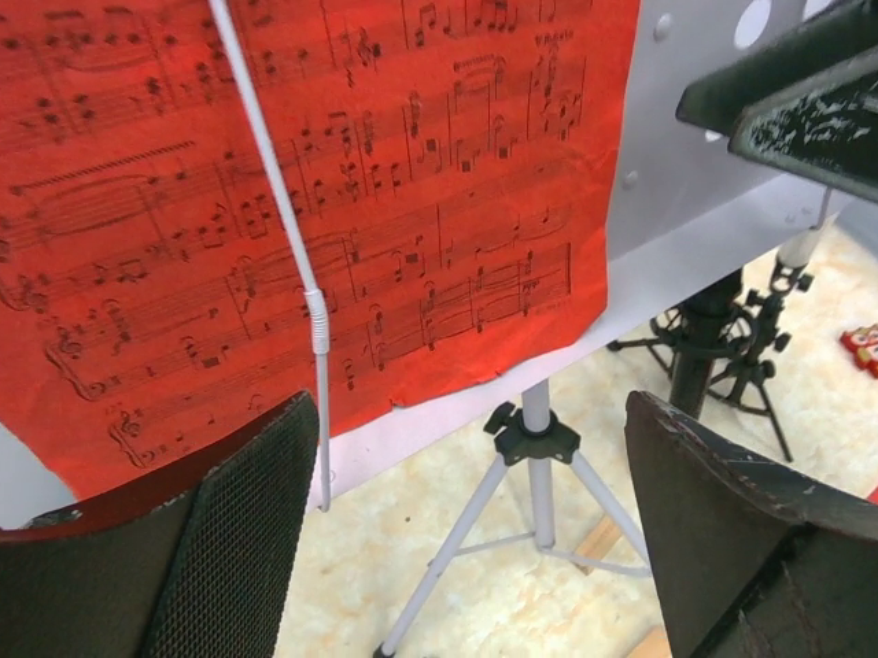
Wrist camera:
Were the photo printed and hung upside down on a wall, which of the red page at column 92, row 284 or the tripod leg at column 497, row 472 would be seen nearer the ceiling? The tripod leg
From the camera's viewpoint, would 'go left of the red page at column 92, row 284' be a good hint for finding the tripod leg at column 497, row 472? No
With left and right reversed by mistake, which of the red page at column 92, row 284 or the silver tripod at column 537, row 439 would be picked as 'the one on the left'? The silver tripod
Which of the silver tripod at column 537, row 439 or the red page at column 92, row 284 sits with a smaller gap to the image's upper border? The red page
